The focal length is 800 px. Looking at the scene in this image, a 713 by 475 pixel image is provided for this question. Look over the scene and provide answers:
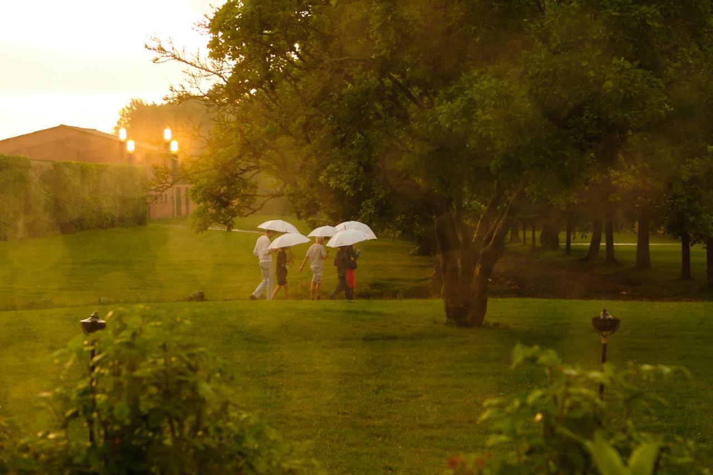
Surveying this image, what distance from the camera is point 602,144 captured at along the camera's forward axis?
1239cm

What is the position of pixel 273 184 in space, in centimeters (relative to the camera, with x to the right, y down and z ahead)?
(-180, -117, 1739)

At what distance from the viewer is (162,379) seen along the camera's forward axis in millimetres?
3227

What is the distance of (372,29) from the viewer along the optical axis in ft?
43.1

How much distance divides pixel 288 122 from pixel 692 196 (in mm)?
12047

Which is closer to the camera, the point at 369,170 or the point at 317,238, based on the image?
the point at 369,170

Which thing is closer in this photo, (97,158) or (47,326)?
(47,326)

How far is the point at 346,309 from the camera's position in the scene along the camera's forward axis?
658 inches

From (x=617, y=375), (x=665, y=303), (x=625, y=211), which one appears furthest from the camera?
(x=625, y=211)

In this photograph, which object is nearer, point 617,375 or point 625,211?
point 617,375

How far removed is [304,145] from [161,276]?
1466 cm

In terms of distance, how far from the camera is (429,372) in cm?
1159

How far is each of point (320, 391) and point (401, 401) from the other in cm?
111

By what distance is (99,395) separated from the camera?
3438 mm

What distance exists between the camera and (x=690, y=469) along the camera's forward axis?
2904 mm

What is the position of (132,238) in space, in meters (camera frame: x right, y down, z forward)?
(-12.07, 0.06, 42.94)

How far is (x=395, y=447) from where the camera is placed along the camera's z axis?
817 centimetres

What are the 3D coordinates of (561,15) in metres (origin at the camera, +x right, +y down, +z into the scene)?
(2.97, -3.22, 11.54)

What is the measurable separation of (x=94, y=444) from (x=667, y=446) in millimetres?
2255

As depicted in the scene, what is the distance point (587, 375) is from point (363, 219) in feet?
55.8

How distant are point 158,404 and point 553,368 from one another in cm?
159

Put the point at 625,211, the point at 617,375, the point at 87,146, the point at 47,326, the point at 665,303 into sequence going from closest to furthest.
1. the point at 617,375
2. the point at 47,326
3. the point at 665,303
4. the point at 625,211
5. the point at 87,146

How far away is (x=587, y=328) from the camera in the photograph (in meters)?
15.7
